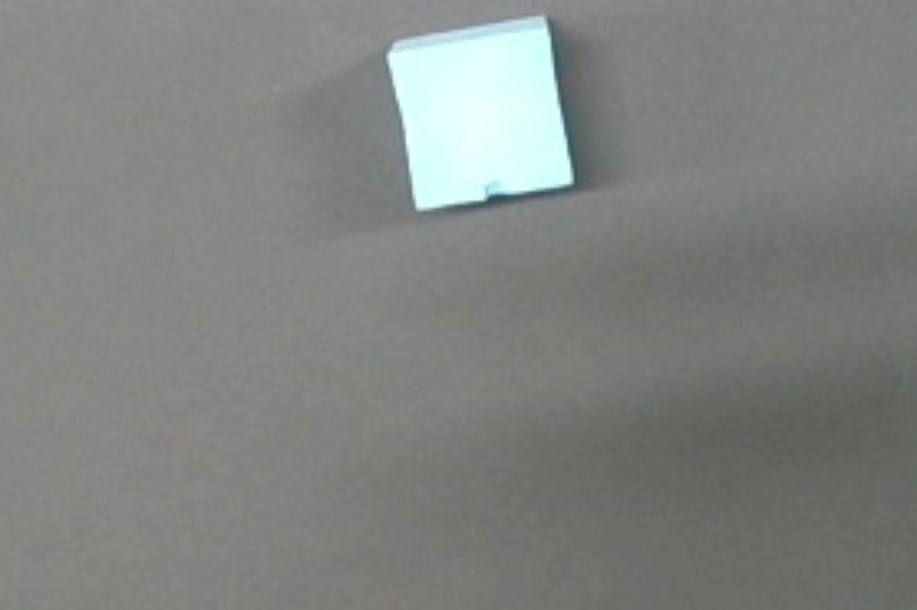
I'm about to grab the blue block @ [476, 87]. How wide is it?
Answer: approximately 5.8 cm
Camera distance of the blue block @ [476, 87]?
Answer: approximately 46.8 cm
